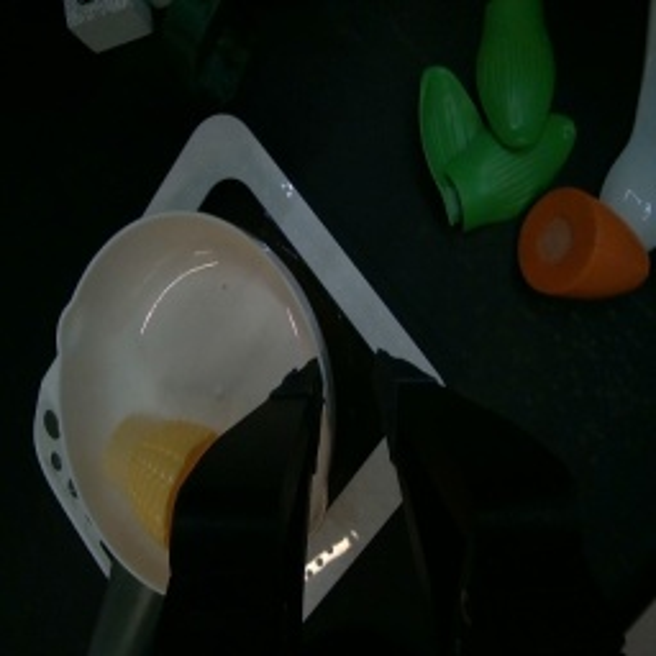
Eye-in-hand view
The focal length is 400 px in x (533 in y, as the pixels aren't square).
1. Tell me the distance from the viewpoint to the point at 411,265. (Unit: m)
0.202 m
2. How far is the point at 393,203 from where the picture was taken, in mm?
203 mm
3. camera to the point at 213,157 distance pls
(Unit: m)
0.190 m
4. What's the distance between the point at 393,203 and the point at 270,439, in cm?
13.9 cm
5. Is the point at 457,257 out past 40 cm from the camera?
No
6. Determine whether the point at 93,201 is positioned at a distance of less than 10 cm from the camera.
No
